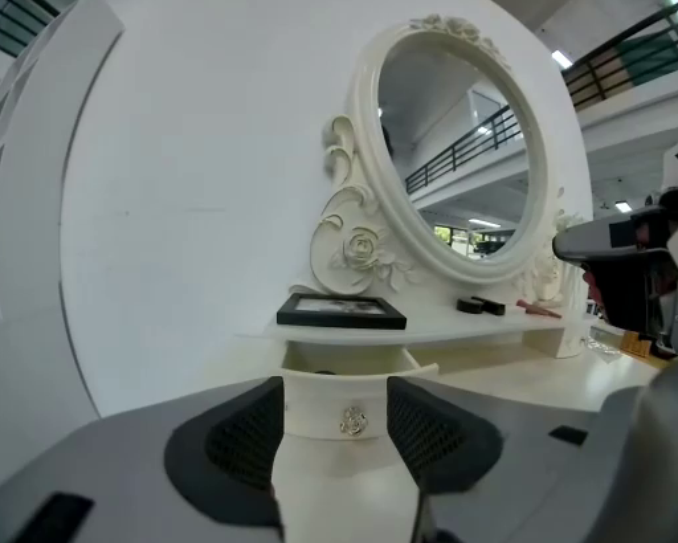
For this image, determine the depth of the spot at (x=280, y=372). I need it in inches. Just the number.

6.3

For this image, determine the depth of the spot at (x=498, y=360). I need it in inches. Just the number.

12.1

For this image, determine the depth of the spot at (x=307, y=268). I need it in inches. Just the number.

13.0

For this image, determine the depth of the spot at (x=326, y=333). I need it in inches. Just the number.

8.3

